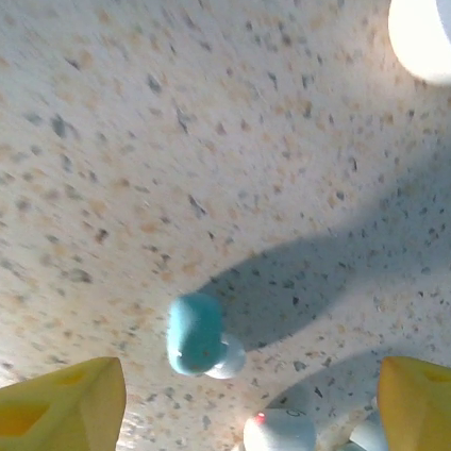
How far are the gripper fingertips from the teal earbud at (196, 335)? Roughly is fine.
0.02 m
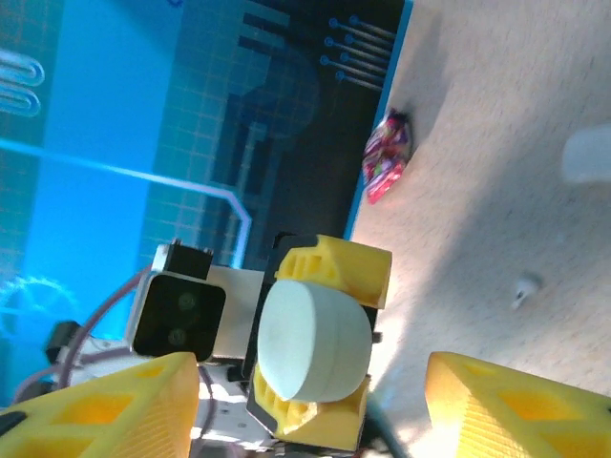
How far are the gripper fingertips from the held case at (315, 339)? Roughly is fine.
0.02 m
